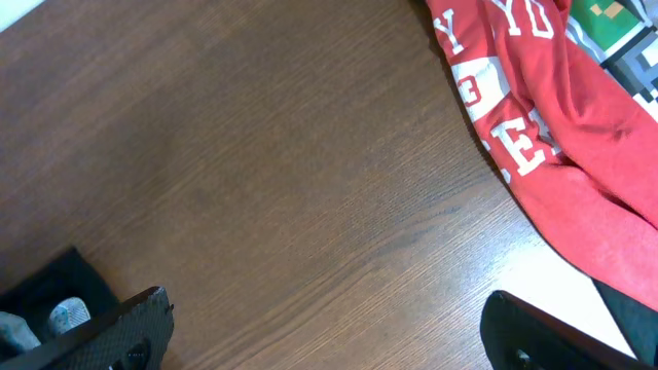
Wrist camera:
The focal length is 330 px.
A string stretched from the spot at (34, 326) to the red garment at (544, 144) would measure 516 mm.
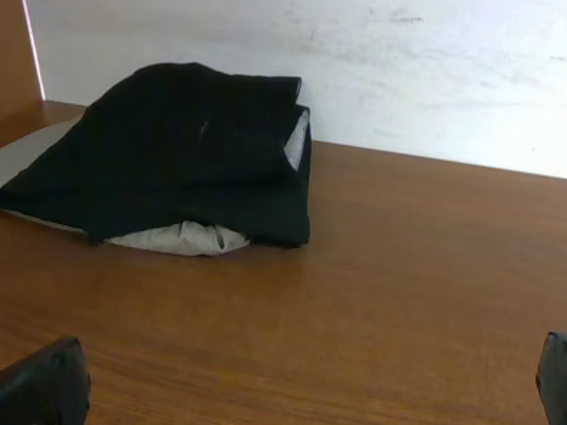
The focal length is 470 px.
A string stretched from the spot at (118, 407) to the wall at (503, 50) would measure 520 mm.
